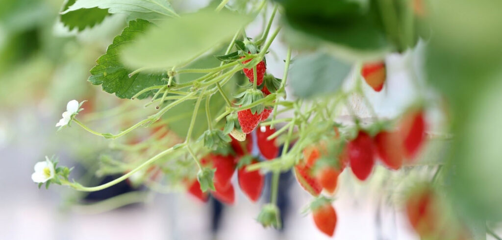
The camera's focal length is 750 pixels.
the red strawberry at [413, 132] depth ... 0.58 meters
measured depth of the green leaf at [182, 38] ... 0.41 meters
the green stem at [123, 176] range from camera ... 0.65 meters
more remote of the strawberry leaf at [119, 72] and the point at [240, 162] ... the point at [240, 162]
